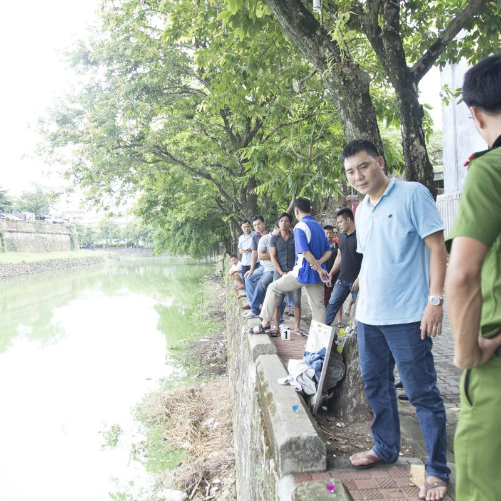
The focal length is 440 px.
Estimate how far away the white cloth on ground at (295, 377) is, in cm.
331.2
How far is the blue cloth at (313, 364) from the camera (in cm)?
337.3
